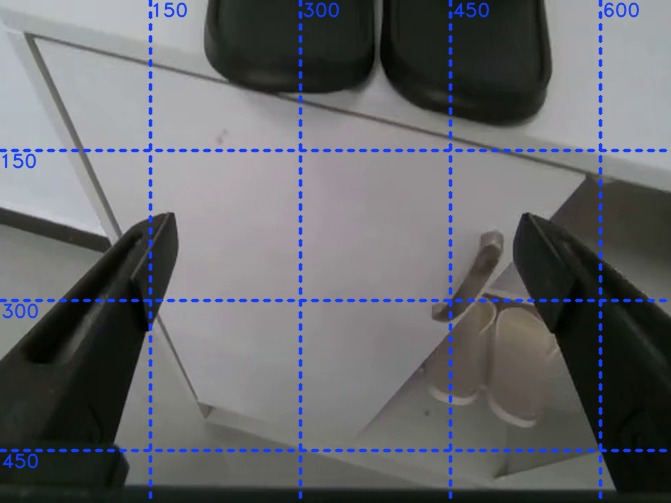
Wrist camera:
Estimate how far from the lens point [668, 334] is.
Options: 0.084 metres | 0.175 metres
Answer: 0.084 metres
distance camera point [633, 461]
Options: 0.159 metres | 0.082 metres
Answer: 0.082 metres
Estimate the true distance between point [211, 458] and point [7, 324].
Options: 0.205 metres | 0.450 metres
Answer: 0.450 metres
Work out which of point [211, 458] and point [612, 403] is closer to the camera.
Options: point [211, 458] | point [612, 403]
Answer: point [612, 403]
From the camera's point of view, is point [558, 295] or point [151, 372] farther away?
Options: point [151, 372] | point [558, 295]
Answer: point [151, 372]
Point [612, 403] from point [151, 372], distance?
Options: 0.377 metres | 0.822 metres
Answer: 0.822 metres
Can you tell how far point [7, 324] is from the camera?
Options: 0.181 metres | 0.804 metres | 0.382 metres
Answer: 0.804 metres
